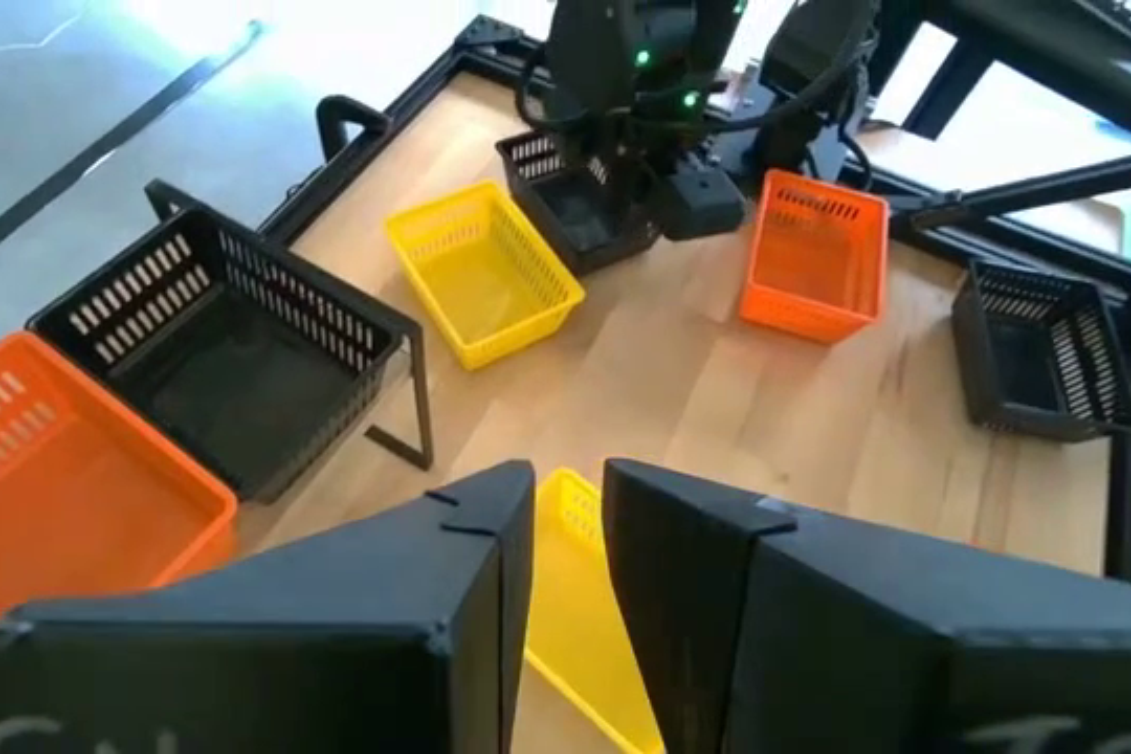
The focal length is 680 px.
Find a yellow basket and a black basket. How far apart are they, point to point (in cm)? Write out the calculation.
Yellow basket: pixel (499, 290), depth ≈ 63.3 cm
Black basket: pixel (1037, 346), depth ≈ 65.3 cm
Difference across the image ≈ 52.6 cm
Depth difference = 65.3 − 63.3 = 2.0 cm
Distance = √(difference across the image² + depth difference²) = √(52.6² + 2.0²) = 52.6 cm
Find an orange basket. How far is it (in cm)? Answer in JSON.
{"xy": [15, 499], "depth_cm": 33.4}
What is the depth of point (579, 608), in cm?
47.6
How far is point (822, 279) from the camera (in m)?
0.67
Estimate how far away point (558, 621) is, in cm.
46.9
